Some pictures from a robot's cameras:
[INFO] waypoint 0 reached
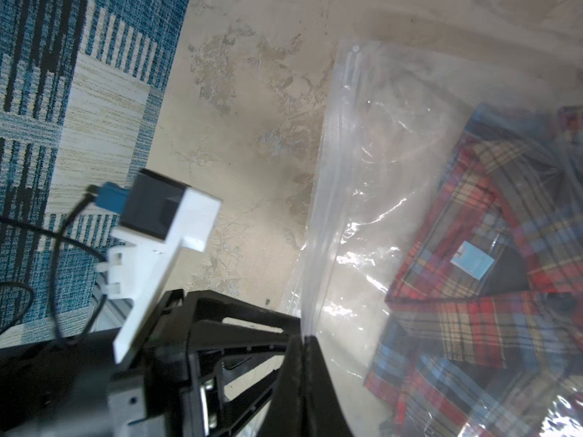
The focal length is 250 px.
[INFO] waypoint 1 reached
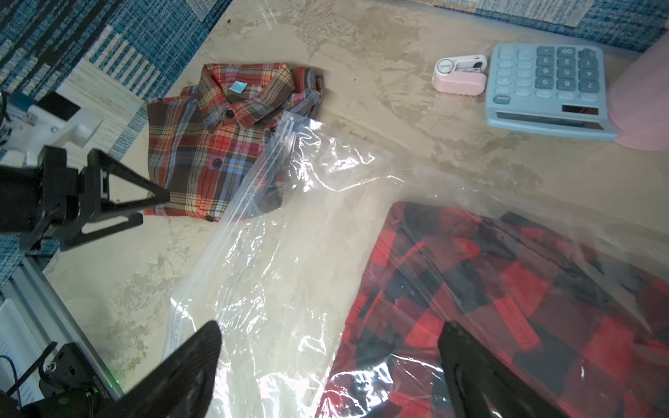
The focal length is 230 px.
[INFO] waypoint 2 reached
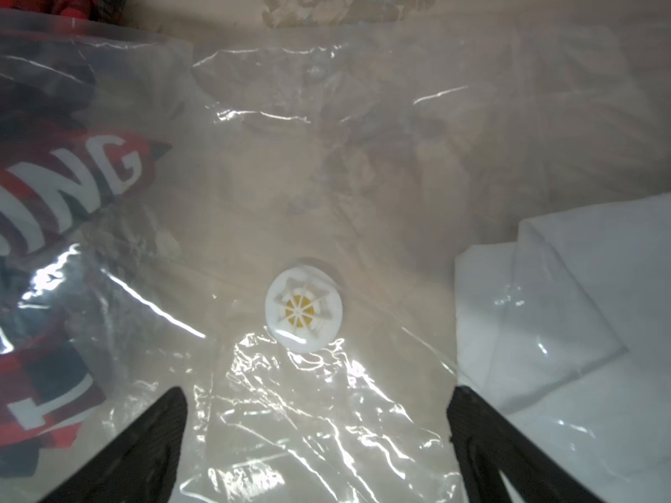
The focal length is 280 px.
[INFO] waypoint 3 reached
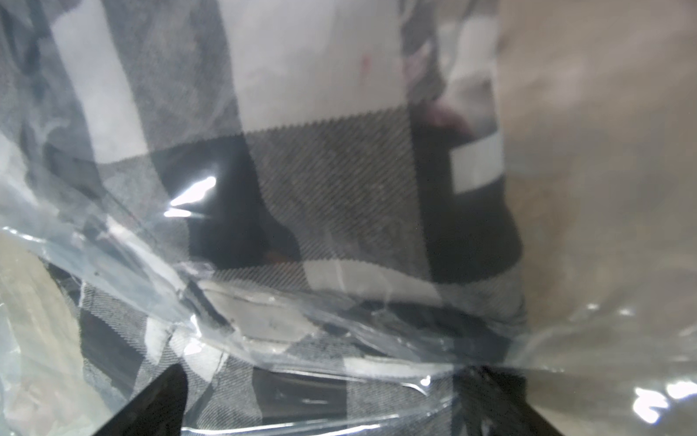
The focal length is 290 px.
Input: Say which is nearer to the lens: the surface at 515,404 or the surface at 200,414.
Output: The surface at 515,404
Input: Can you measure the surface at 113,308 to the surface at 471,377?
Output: 0.172m
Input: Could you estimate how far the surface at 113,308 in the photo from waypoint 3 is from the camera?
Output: 0.147m
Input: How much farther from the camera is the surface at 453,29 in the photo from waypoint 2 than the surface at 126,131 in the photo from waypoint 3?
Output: 0.107m
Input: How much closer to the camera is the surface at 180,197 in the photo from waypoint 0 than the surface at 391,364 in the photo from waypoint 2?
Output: 0.058m
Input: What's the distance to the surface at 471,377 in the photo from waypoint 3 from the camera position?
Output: 0.094m
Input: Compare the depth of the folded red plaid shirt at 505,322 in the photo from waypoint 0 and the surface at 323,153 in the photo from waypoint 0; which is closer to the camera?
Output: The folded red plaid shirt at 505,322 in the photo from waypoint 0
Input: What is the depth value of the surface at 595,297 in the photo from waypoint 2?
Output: 0.156m
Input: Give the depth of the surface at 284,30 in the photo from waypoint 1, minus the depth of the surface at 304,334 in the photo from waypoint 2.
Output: 0.251m
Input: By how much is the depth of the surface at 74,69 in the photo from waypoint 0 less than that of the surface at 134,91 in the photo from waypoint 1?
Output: 0.098m
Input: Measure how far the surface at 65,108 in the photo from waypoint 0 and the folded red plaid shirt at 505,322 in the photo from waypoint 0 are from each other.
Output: 0.619m
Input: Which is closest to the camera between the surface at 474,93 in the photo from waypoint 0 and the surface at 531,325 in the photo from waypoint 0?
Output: The surface at 531,325 in the photo from waypoint 0
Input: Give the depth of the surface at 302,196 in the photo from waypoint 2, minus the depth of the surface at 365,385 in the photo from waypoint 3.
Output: 0.091m
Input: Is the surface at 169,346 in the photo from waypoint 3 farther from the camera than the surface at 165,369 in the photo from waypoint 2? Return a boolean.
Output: False
